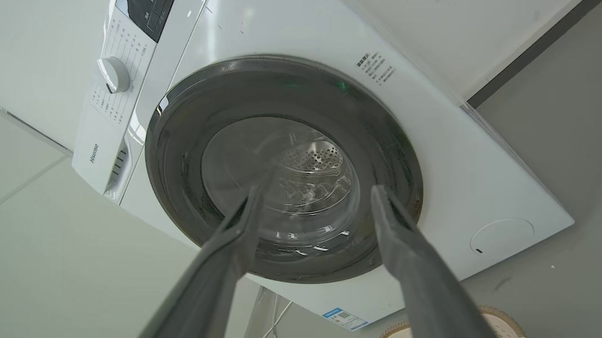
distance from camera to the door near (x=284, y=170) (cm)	57.1
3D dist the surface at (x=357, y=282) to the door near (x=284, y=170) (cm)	32.1
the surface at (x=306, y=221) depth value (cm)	62.9
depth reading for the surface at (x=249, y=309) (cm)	138.2
